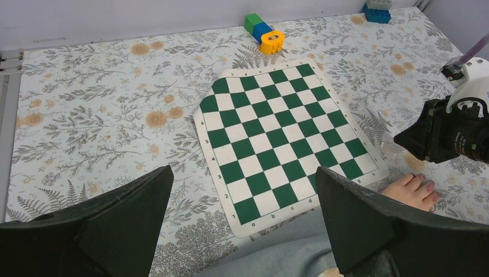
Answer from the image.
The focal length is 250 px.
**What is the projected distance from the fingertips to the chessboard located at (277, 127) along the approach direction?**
26.8 centimeters.

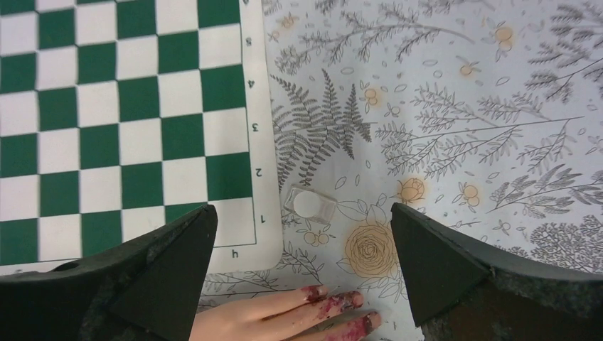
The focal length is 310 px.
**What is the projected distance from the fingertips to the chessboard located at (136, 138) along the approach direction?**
10.6 centimeters.

